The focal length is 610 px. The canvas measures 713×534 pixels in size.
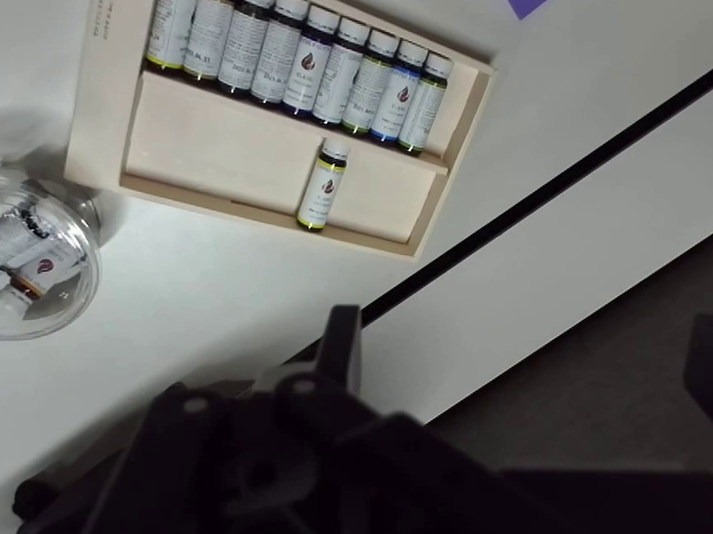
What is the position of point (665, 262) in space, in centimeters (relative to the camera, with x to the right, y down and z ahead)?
(33.2, -0.5, 62.8)

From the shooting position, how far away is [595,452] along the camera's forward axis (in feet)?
1.874

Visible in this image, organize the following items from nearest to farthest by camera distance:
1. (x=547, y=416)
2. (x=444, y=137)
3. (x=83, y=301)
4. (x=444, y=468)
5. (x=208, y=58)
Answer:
(x=444, y=468)
(x=208, y=58)
(x=83, y=301)
(x=444, y=137)
(x=547, y=416)

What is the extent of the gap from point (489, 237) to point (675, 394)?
0.764 feet

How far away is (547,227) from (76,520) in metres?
0.501

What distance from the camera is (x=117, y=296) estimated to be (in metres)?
0.538

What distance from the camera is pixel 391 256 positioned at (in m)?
0.540

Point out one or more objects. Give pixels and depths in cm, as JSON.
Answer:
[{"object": "single bottle", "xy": [321, 190], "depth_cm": 50.3}]

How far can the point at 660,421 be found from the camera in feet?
1.820

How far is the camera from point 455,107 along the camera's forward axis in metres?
0.499

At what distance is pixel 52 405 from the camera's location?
0.576 m

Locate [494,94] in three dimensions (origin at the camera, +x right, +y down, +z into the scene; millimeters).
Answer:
(117, -146, 508)

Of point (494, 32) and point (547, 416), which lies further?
point (547, 416)

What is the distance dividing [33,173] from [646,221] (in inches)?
21.53

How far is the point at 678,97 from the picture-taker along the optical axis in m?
0.548

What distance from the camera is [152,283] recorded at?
538 millimetres

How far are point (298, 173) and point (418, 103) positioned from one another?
115 mm

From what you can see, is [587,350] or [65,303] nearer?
[65,303]
